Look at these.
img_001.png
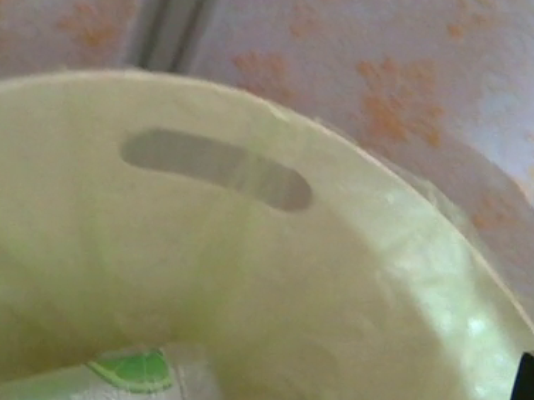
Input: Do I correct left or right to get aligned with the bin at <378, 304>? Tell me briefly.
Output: Looks like right.
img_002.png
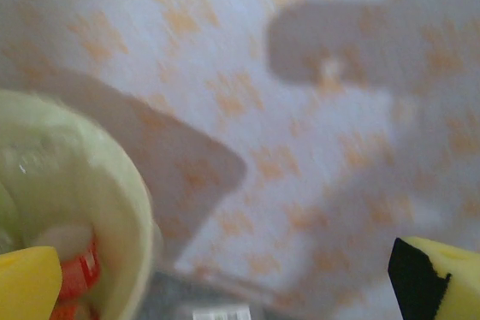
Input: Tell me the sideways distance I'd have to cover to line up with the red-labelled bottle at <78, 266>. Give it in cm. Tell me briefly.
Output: Should be 14.3 cm left.
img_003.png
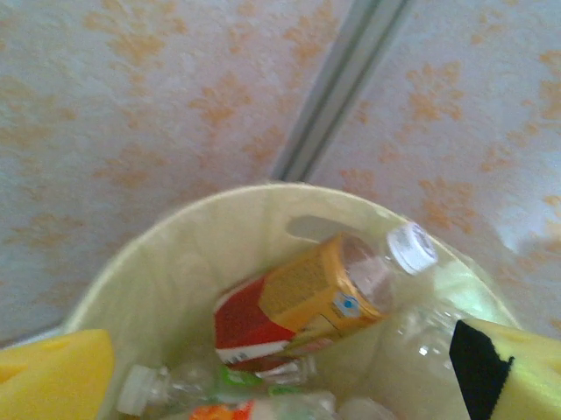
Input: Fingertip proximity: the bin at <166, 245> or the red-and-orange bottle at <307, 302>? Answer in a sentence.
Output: It's the bin that's closer.
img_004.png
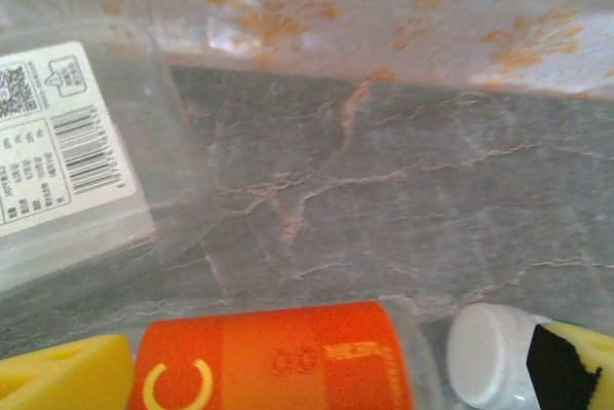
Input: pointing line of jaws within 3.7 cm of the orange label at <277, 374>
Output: Yes.
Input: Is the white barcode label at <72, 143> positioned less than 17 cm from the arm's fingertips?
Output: Yes.
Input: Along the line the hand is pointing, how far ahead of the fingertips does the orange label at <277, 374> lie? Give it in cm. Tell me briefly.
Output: Estimated 0.9 cm.
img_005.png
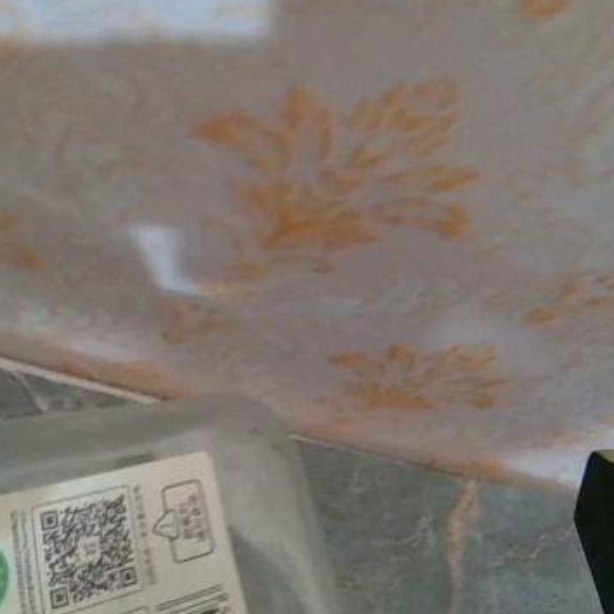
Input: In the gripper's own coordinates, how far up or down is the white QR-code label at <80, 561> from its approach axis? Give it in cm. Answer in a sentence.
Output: Moving 2.9 cm down aligns it.
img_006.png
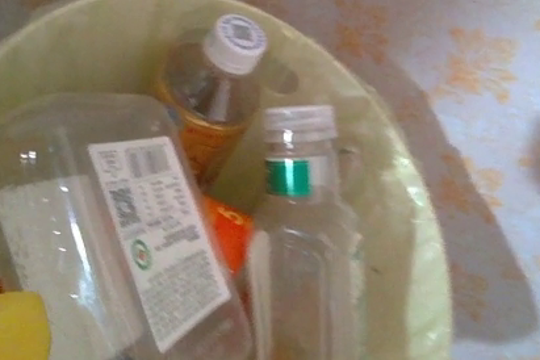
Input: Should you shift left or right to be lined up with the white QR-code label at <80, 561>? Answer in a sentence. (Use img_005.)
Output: That's left.
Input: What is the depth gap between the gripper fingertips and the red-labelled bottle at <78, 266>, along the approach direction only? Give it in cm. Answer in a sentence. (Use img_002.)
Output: It's 16.7 cm.
